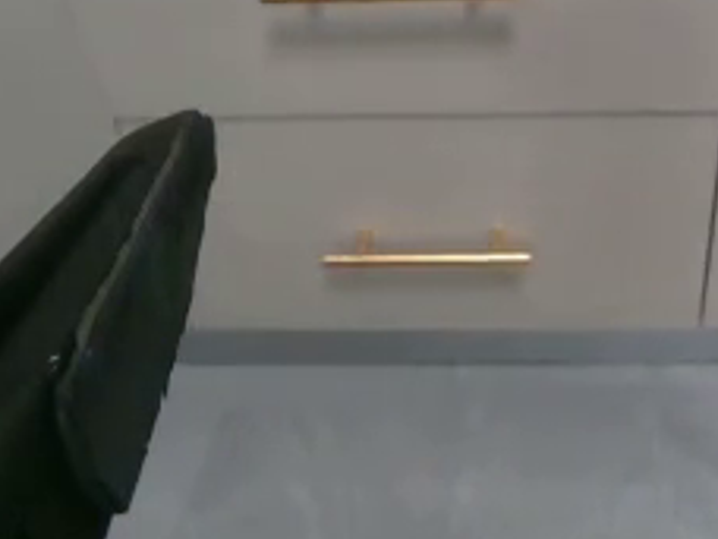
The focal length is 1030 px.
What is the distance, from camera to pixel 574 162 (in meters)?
0.709

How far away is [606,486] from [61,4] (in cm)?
51.0

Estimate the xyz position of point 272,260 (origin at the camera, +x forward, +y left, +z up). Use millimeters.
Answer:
(831, 64, 9)

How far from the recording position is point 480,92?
673 millimetres

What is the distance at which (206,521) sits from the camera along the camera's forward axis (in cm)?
81.5

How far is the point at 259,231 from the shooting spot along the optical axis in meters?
0.805

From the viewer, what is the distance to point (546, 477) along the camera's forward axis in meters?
0.790

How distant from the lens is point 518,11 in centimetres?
61.9

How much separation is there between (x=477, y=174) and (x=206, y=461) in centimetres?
31.5

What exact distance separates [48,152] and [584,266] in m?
0.405

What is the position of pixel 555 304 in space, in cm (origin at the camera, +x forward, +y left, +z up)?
(84.2, -16.4, -2.8)

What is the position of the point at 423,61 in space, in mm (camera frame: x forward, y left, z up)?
(659, -43, 135)

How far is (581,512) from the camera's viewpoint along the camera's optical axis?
2.519ft

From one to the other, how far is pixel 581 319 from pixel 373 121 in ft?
0.889

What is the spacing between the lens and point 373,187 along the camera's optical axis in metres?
0.754

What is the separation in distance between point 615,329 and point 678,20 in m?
0.323

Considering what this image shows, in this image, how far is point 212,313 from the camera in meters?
0.898

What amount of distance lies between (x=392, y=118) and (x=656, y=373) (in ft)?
1.030
